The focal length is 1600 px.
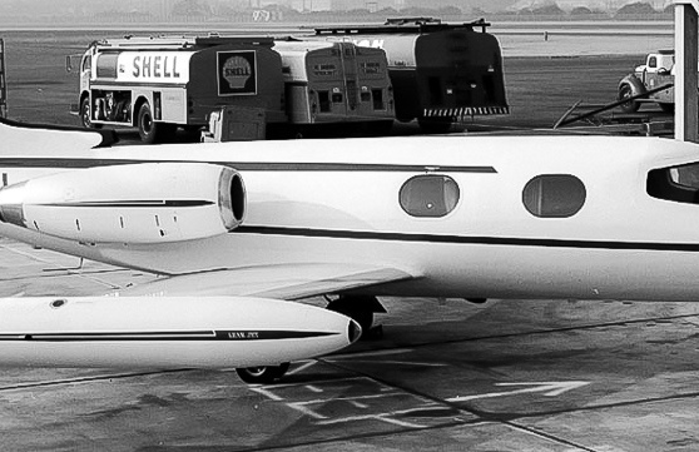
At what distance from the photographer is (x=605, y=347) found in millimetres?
16479

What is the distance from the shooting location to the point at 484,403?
1413 cm

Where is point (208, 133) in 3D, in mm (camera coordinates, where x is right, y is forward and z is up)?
(-3394, 38519, 2232)

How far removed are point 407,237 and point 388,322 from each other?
2.83m

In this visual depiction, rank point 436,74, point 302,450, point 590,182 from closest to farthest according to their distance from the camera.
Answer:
point 302,450 < point 590,182 < point 436,74

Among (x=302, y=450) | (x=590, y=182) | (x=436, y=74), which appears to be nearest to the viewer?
(x=302, y=450)

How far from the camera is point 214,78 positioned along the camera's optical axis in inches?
1537

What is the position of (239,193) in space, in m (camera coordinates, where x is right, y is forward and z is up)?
(-1.07, 15.70, 0.32)

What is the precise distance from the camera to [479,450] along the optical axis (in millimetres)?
12612

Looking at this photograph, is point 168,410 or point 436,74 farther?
point 436,74

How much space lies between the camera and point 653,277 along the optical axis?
1486 cm

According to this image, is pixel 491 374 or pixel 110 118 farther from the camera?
pixel 110 118

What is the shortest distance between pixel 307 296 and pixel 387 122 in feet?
94.0

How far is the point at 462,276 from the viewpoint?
1532cm

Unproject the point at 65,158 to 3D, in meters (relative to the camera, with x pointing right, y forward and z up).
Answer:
(-2.92, 16.45, 0.70)

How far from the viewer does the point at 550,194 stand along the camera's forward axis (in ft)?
49.3

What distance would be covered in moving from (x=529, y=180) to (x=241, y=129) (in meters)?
23.7

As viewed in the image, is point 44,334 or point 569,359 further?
point 569,359

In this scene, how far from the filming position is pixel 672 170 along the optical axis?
49.1 feet

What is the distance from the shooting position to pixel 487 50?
143 feet

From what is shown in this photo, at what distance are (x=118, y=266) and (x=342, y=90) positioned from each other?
24133mm

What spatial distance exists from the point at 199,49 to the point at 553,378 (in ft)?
83.5

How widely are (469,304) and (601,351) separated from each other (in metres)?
2.99
